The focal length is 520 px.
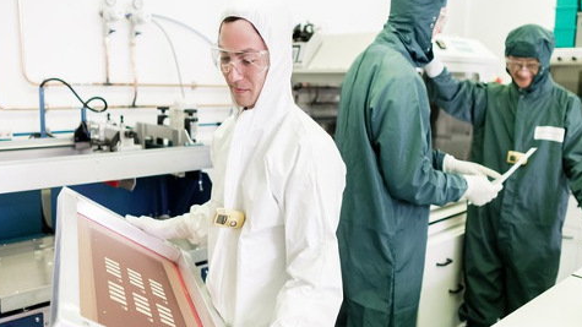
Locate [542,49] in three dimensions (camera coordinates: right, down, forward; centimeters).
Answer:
(95, -43, 200)

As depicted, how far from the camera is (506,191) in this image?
2.06m

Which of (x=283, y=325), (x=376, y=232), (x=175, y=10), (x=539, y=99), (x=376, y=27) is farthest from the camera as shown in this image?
(x=376, y=27)

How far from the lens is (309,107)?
2.88m

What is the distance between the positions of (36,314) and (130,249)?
465 millimetres

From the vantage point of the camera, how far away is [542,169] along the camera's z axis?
6.71 ft

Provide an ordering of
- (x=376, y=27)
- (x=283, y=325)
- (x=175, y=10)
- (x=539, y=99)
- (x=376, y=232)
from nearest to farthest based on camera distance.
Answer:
1. (x=283, y=325)
2. (x=376, y=232)
3. (x=539, y=99)
4. (x=175, y=10)
5. (x=376, y=27)

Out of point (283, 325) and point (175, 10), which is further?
point (175, 10)

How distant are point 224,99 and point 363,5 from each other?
1436mm

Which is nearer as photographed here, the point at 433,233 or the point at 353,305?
the point at 353,305

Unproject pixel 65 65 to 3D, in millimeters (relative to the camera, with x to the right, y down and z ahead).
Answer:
(-1075, -467, 2472)

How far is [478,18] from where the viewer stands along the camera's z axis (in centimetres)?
424

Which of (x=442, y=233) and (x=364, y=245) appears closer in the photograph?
(x=364, y=245)

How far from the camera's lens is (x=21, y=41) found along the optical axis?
2.30 m

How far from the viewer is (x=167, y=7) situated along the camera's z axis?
2.78 meters

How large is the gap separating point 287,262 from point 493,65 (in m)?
2.22

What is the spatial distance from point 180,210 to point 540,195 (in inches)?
55.1

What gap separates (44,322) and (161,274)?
506 mm

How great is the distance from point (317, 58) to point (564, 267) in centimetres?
187

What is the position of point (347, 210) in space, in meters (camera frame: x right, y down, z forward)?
(0.18, 0.15, 1.70)

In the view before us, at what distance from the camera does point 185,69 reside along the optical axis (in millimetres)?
2923

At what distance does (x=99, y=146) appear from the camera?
5.84ft

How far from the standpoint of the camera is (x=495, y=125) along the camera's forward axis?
85.7 inches
